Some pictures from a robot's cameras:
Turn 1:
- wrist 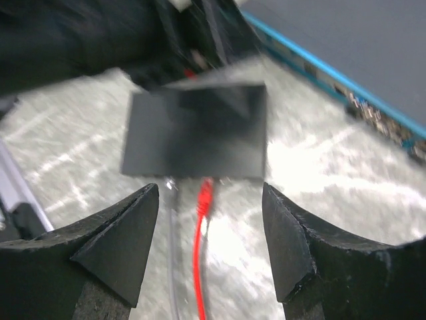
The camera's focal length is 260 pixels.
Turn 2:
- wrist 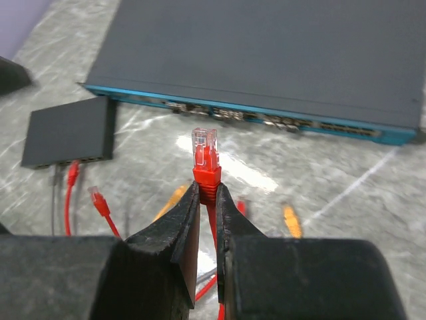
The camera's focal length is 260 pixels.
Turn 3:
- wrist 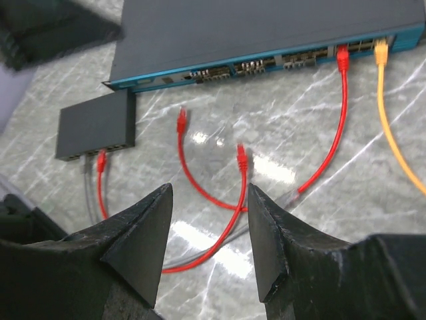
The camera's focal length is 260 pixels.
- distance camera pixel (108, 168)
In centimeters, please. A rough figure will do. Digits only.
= 45
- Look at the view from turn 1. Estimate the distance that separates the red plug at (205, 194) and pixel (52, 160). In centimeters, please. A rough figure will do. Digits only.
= 23
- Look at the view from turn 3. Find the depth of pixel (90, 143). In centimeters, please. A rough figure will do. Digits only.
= 45
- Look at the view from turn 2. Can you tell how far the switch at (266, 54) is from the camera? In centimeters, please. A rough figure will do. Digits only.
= 33
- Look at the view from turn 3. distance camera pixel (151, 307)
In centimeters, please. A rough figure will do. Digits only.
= 11
